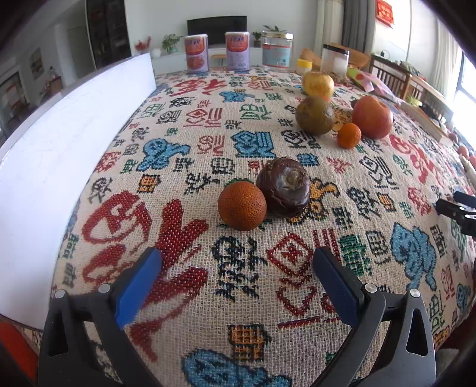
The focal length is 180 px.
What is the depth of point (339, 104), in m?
0.284
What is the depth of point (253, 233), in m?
0.124
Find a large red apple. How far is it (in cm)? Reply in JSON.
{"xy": [372, 116], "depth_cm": 18.0}
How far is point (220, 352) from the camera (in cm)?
7.5
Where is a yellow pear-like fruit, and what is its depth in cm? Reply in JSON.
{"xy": [316, 84], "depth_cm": 25.7}
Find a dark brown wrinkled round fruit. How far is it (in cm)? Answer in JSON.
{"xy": [283, 180], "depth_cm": 12.3}
